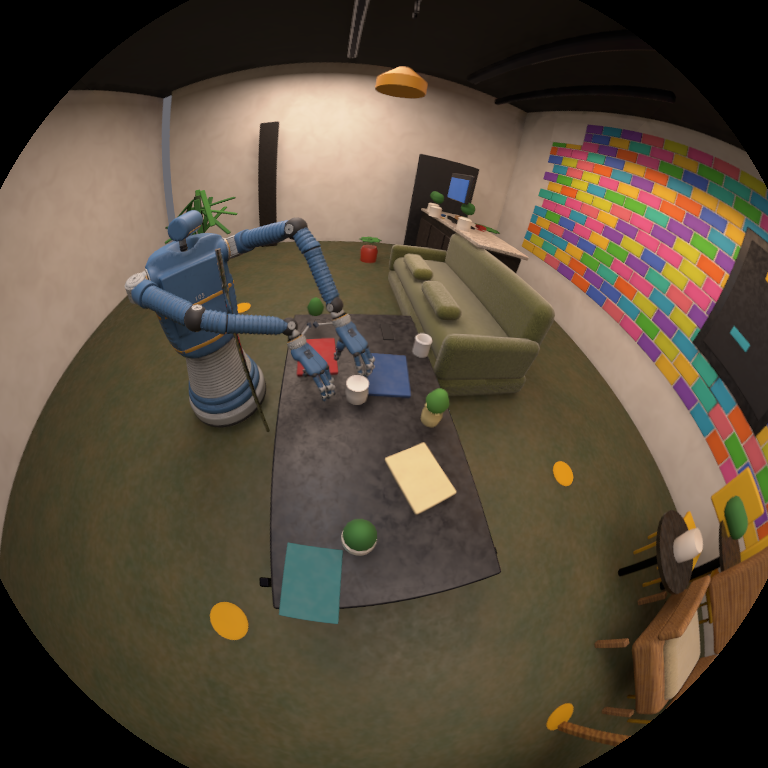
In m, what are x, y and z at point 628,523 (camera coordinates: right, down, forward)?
(2.070, 1.181, 1.259)

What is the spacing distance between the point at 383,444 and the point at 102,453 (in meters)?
2.21

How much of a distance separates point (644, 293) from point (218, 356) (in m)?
4.15

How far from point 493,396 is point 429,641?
6.090ft

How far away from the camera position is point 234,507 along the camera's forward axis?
3.903 ft

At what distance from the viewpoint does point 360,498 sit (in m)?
0.92

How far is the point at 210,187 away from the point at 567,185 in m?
6.13

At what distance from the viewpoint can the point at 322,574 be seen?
696 mm

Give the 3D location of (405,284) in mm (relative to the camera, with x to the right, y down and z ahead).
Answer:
(224, -1037, 2564)

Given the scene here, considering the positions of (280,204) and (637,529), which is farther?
(280,204)

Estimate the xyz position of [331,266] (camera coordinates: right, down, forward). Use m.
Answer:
(-0.774, -1.733, 3.508)

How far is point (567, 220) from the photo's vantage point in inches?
107.68

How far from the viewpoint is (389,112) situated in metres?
2.68

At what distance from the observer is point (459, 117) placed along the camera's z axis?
2.76 metres

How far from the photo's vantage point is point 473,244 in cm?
239.6

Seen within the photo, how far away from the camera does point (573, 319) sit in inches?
121.08

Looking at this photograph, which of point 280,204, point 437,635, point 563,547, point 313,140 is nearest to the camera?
point 437,635

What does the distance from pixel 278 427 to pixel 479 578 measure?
1.04 meters

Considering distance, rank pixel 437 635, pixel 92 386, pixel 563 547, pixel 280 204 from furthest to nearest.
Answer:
pixel 280 204 > pixel 92 386 > pixel 563 547 > pixel 437 635

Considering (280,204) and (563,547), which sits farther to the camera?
(280,204)

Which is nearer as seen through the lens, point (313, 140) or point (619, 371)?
point (619, 371)

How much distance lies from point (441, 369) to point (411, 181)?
4.17m

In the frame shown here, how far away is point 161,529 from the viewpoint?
37.65 inches
